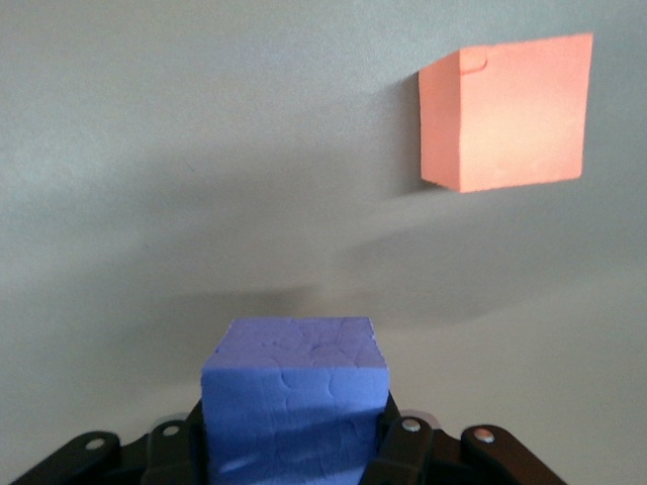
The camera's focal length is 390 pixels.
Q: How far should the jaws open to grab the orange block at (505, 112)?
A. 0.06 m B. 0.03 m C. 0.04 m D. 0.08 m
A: D.
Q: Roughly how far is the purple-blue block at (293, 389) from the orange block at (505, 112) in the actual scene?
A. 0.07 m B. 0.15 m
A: B.
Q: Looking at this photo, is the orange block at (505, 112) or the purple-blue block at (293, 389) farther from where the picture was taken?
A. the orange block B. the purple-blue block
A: A.
